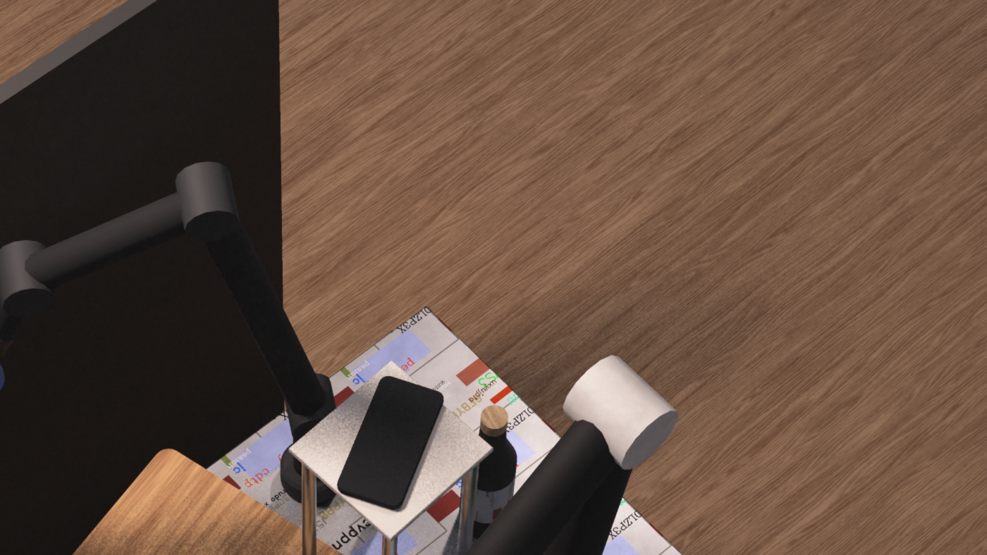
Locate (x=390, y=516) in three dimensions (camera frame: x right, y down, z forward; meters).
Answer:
(-0.108, 0.252, 3.362)

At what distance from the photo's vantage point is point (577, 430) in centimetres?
296.2

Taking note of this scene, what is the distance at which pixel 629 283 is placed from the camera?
4729 millimetres

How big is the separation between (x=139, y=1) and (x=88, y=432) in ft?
2.603

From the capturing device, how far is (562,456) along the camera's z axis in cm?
295.9

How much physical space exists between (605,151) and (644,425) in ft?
6.399

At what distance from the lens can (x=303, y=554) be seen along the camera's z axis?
3598mm

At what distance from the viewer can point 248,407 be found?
14.379 ft

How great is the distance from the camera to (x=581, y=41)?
496.3 cm

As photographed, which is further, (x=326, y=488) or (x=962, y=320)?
(x=962, y=320)

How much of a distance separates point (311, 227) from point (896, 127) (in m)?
0.914

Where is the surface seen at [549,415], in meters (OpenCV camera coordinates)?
(0.081, 0.198, 4.603)

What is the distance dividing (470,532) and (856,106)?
62.14 inches

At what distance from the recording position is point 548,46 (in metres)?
4.955

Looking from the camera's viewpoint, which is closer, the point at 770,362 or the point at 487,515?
the point at 487,515

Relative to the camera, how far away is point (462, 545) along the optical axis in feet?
11.764

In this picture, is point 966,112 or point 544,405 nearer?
point 544,405

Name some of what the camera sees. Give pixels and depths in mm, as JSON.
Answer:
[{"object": "phone", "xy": [390, 442], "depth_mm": 3400}]
